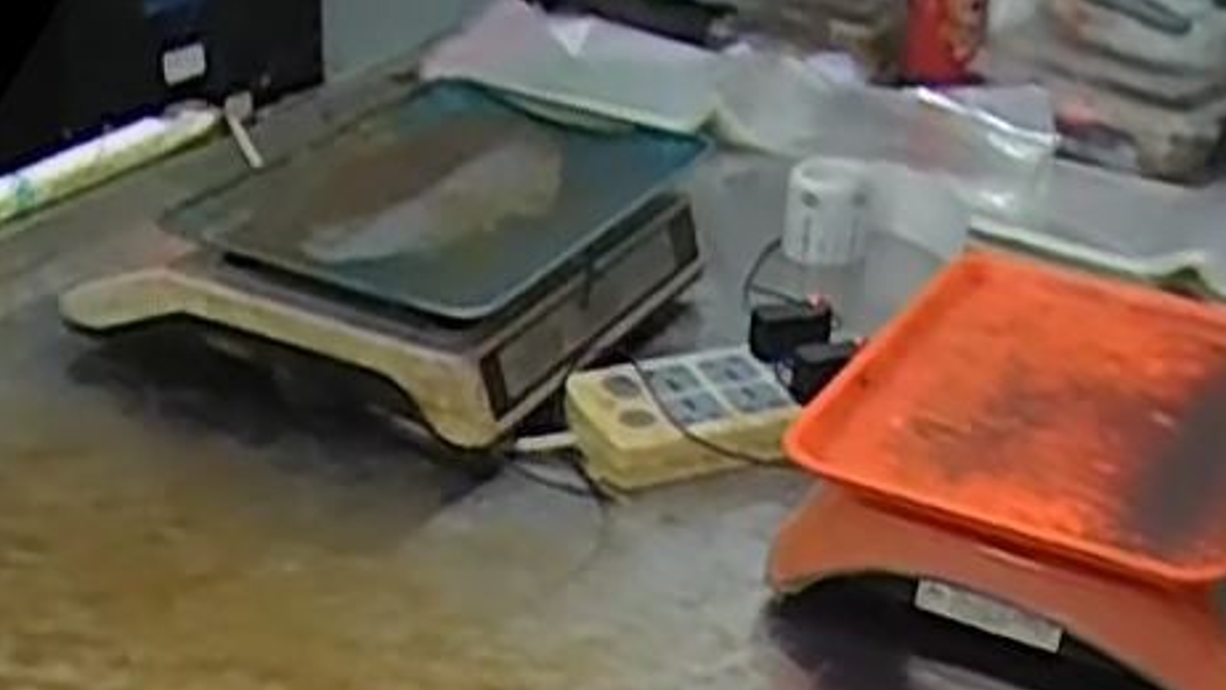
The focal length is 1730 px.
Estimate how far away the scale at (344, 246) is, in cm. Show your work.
Opposite edges: (62, 314), (702, 149)
Physical size ≈ 46.9 cm
Apparent size = √((702 − 62)² + (314 − 149)²) = 661 px
Distance = focal length × physical size / apparent size = 1730 × 46.9 / 661 = 122.7 cm
